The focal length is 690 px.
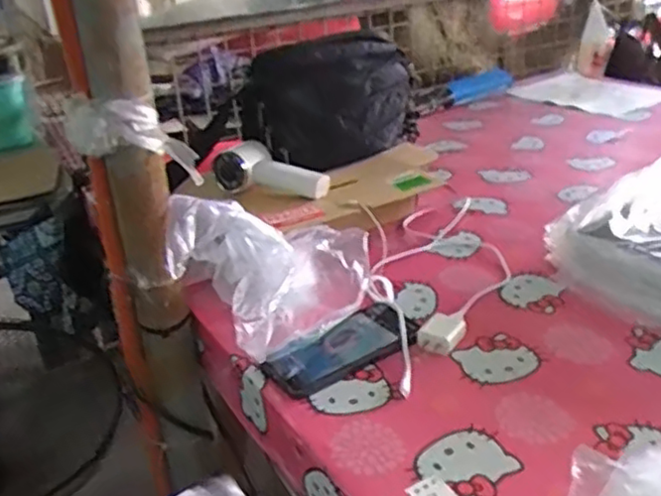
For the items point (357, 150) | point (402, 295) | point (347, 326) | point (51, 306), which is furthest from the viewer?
point (51, 306)

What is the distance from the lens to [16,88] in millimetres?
1748

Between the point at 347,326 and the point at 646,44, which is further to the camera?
the point at 646,44

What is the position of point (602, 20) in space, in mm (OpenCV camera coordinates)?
(687, -575, 1748)

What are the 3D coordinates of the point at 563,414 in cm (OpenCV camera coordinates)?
(20.6, 14.7, 61.4)

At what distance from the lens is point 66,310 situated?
3.863ft

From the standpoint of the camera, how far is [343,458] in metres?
0.592

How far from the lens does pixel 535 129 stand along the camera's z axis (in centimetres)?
132.4

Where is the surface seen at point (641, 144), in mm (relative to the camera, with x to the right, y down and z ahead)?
(561, -187, 1250)

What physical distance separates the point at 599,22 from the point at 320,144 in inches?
44.91

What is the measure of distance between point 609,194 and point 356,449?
456 mm

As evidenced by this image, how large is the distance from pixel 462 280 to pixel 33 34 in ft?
7.084

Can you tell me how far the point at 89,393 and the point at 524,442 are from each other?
0.924m

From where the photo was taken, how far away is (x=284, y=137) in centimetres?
98.0

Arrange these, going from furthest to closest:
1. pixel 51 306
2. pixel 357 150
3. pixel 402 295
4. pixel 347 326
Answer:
pixel 51 306 → pixel 357 150 → pixel 402 295 → pixel 347 326

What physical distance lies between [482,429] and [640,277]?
25.6 centimetres

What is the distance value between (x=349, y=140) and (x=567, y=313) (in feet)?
1.269

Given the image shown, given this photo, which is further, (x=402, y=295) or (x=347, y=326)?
(x=402, y=295)

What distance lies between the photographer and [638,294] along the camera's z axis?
0.730 m

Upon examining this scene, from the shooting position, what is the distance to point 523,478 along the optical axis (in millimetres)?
556

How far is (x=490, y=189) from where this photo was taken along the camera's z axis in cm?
110.1

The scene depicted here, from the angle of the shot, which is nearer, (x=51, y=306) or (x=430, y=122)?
(x=51, y=306)

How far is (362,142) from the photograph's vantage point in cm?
100.5
